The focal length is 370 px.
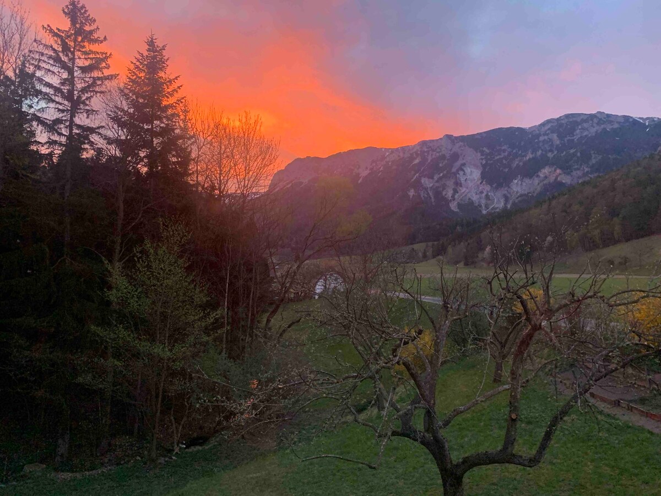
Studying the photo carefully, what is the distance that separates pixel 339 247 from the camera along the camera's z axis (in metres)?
21.4

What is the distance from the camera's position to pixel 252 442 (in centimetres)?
1545

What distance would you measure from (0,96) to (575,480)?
20359mm

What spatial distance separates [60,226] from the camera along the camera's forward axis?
1469 centimetres

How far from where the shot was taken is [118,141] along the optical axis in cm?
1659

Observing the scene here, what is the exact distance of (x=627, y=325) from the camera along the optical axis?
725cm

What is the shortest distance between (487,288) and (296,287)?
1236 cm

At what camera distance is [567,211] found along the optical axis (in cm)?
4088

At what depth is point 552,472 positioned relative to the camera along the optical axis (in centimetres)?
827

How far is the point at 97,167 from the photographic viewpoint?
1627cm

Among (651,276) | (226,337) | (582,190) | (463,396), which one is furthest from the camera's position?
(582,190)

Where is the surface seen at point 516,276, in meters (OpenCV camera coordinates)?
(10.22, 1.56, 20.58)

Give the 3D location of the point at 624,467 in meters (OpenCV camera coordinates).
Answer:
(6.10, 4.54, 7.77)

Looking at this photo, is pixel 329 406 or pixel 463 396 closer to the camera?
pixel 463 396

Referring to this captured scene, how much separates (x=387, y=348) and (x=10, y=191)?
15848 millimetres

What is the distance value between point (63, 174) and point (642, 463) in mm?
20245

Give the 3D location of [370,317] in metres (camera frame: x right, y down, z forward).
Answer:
(0.81, 1.41, 7.57)

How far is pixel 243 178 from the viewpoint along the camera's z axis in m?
18.6

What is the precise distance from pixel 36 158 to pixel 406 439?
17870 mm

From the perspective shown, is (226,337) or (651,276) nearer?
(651,276)

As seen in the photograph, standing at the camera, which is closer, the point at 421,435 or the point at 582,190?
the point at 421,435

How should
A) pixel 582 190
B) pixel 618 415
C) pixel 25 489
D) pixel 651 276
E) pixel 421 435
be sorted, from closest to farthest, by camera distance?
pixel 651 276 < pixel 421 435 < pixel 618 415 < pixel 25 489 < pixel 582 190

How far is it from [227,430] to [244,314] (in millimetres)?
5210
